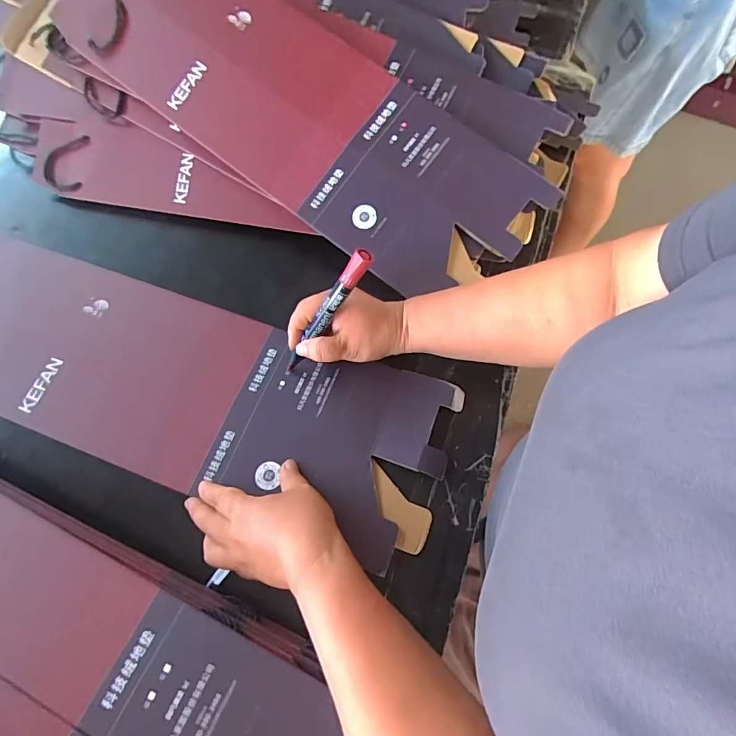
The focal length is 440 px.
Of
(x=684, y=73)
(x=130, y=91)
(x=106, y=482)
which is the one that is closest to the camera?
(x=106, y=482)

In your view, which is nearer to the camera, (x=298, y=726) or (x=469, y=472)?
(x=298, y=726)

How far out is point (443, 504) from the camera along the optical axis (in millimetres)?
420

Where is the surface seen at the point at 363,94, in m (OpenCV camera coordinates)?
(-0.005, -0.312, 0.498)

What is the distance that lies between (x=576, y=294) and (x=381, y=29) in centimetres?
42.5

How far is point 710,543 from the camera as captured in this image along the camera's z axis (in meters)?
0.151

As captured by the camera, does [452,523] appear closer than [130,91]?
Yes

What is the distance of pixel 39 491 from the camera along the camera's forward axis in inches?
17.83

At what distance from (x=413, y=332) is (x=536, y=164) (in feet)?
0.865

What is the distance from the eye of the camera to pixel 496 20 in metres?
0.662

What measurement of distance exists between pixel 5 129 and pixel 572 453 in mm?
794

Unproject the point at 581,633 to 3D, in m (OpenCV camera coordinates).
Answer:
(0.084, 0.104, 0.171)

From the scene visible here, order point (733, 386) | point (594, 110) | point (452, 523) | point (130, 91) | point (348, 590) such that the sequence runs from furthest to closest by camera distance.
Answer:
1. point (594, 110)
2. point (130, 91)
3. point (452, 523)
4. point (348, 590)
5. point (733, 386)

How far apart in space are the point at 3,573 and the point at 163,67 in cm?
56.7

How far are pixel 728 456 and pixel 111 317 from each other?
1.822 feet

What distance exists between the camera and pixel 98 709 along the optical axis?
0.316m

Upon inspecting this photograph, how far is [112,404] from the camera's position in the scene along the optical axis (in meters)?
0.464

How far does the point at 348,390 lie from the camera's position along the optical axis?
1.519 ft

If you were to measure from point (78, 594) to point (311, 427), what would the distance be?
23.3 centimetres

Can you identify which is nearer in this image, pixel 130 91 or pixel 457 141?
pixel 457 141

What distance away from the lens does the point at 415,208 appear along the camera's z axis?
495 mm

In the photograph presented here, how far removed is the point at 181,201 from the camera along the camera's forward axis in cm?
55.0

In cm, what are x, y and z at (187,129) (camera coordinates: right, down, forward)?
(-21.8, -28.8, 52.6)
